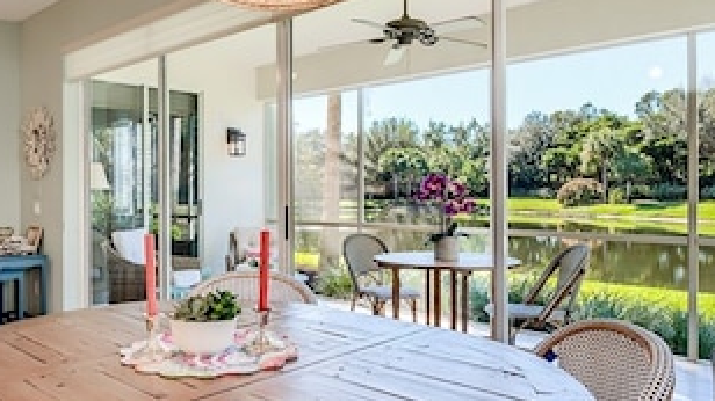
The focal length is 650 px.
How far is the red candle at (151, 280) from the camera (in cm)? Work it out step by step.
Opposite edges: (150, 232), (152, 317)
True span ≈ 22.8 cm
Apparent span = √((152 - 150)² + (317 - 232)²) = 85 px
Distance from the camera = focal length · true span / apparent span = 650 · 22.8 / 85 = 174.4 cm
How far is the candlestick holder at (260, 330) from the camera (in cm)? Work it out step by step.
Opposite edges: (261, 307), (279, 352)
True span ≈ 13.3 cm
Apparent span = √((279 - 261)² + (352 - 307)²) = 48 px
Distance from the camera = focal length · true span / apparent span = 650 · 13.3 / 48 = 180.1 cm
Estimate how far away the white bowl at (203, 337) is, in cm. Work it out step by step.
Opposite edges: (170, 335), (235, 335)
True span ≈ 16.9 cm
Apparent span = 235 - 170 = 65 px
Distance from the camera = focal length · true span / apparent span = 650 · 16.9 / 65 = 169.0 cm
